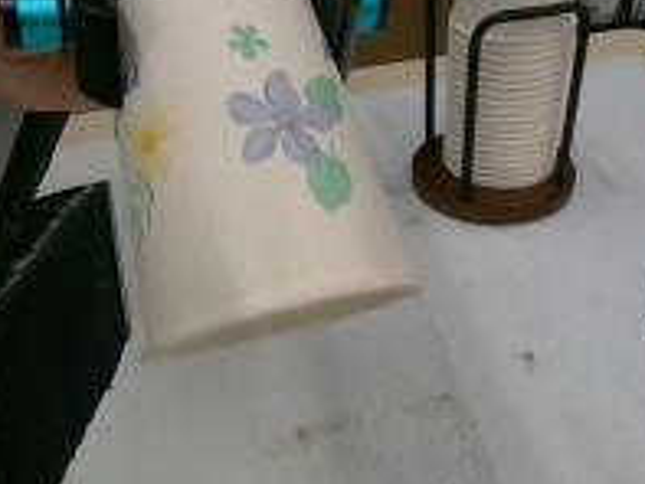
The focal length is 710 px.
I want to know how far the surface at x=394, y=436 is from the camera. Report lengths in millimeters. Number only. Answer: 317
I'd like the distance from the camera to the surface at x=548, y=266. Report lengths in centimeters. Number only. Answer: 40.1
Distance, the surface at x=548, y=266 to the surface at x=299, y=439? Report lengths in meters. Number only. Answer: 0.178
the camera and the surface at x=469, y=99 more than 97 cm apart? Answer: nope
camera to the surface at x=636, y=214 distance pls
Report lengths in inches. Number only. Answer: 17.1
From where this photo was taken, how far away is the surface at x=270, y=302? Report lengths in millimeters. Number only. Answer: 132
